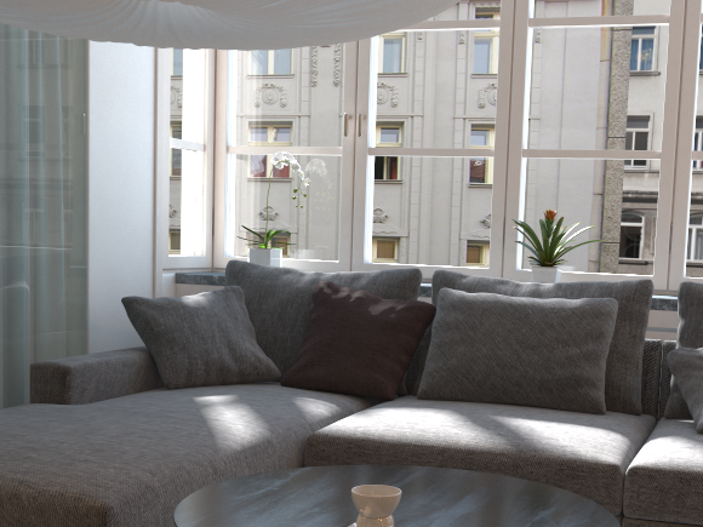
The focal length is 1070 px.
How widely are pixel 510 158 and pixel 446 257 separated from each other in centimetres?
5817

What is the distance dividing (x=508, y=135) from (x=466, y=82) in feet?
192

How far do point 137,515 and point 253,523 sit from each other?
0.58 meters

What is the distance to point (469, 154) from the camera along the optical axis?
15.1 ft

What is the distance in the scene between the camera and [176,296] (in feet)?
15.6

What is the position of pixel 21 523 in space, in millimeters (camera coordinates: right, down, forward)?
(-728, 576, 2372)

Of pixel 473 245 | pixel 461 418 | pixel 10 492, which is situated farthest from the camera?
pixel 473 245

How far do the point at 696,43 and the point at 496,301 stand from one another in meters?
1.38

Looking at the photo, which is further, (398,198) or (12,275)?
(398,198)

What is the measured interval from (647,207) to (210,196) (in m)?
55.9

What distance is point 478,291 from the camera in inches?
155

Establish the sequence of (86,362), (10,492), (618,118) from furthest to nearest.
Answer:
(618,118), (86,362), (10,492)

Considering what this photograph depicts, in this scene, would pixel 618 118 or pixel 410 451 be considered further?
pixel 618 118

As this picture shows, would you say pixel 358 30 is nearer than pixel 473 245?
Yes

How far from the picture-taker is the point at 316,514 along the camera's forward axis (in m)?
1.99

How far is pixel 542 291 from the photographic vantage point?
3882 millimetres

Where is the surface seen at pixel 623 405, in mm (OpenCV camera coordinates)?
(937, 486, 3615)

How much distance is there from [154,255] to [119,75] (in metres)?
0.74

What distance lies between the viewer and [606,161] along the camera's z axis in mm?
58362

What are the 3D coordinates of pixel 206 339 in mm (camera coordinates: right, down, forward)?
(-522, 278, 3909)

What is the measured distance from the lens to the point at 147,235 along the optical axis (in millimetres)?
4534

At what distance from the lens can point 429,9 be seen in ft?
8.00

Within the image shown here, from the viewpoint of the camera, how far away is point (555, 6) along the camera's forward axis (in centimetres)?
5961
